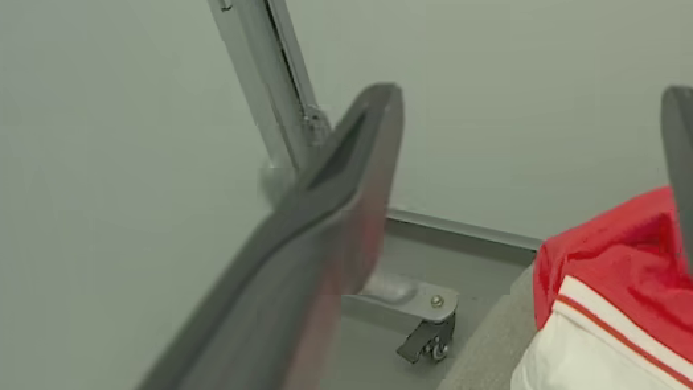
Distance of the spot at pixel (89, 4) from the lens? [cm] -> About 59.5 cm.
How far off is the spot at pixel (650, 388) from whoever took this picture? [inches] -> About 10.2 in.
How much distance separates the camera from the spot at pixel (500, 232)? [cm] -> About 84.7 cm.
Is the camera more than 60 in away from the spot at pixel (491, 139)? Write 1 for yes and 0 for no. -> 0
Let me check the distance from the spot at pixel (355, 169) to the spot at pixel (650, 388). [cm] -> About 22.8 cm.
